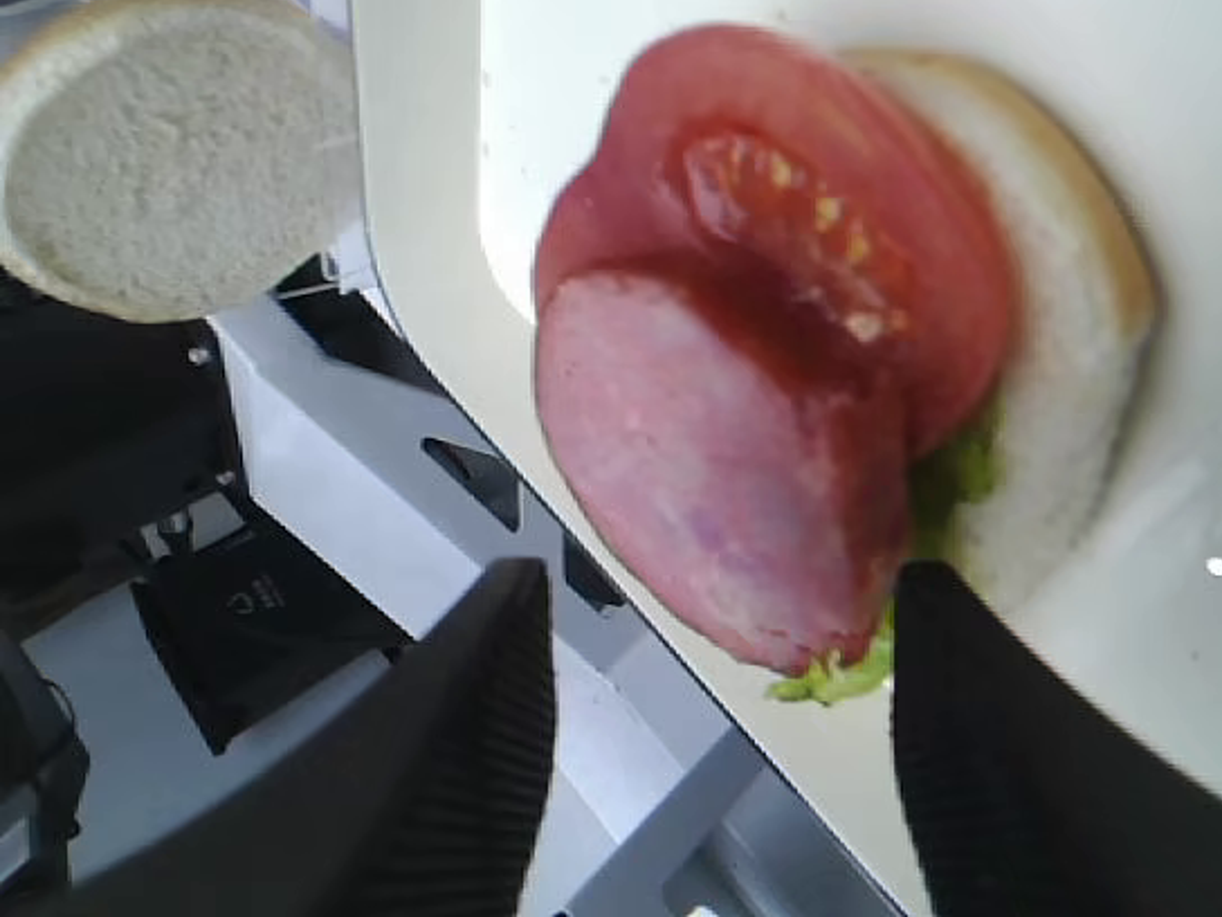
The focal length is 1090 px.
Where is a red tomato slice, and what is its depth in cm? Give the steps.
Location: (746, 147)
Endpoints: (598, 148), (1015, 310)
Size in pixels = sqrt((1015 - 598)^2 + (310 - 148)^2) = 447 px
True size: about 5.8 cm
Distance = focal length * true size / size in pixels = 1090 * 5.8 / 447 = 14.1 cm
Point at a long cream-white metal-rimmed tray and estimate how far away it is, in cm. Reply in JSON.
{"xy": [1216, 5], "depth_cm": 11.5}
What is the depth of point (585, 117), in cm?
21.4
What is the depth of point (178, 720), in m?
2.857
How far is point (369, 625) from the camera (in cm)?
277.6
